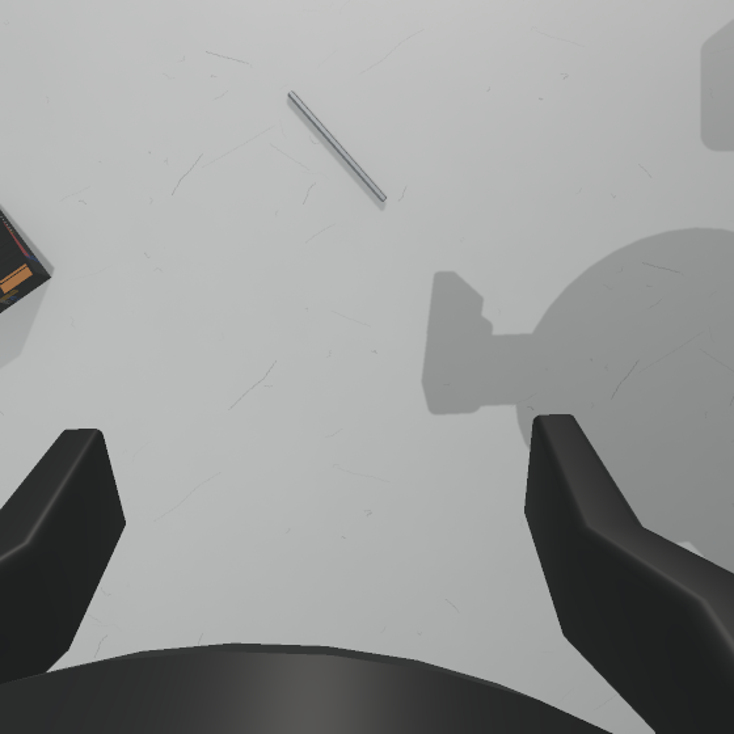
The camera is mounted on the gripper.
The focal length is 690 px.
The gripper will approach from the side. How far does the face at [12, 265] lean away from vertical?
74°
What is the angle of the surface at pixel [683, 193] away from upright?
90°
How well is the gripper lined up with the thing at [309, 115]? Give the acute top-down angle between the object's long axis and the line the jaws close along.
50°
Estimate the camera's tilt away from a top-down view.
5°
